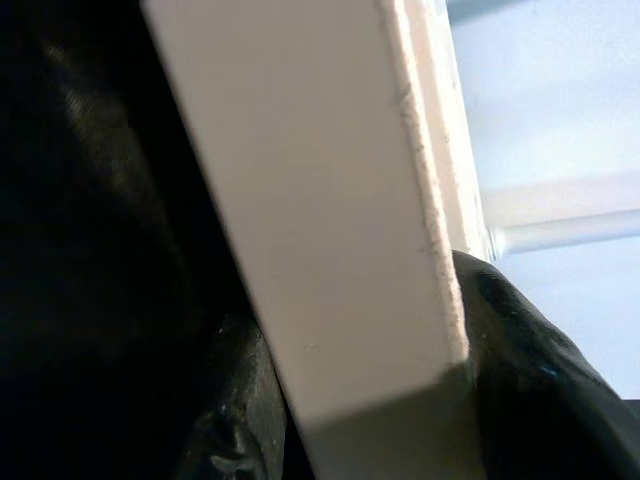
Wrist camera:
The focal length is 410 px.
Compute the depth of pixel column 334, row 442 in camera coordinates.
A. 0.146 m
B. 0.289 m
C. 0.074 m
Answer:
C. 0.074 m
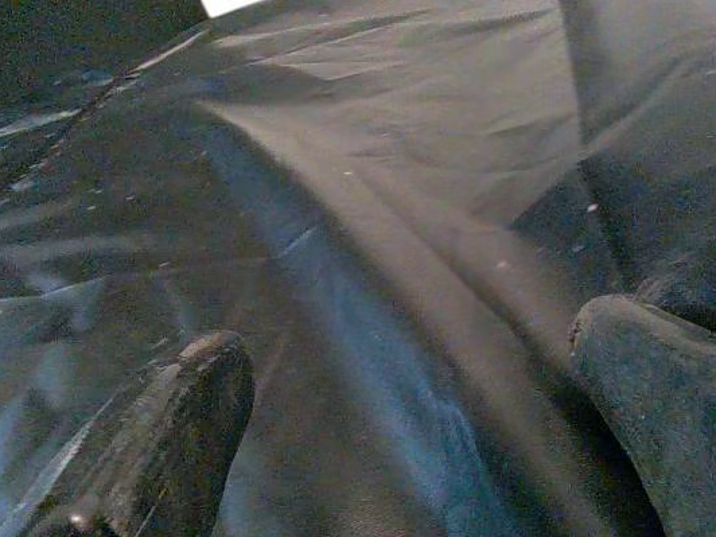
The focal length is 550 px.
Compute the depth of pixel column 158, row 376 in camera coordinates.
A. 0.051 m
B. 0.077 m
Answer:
B. 0.077 m
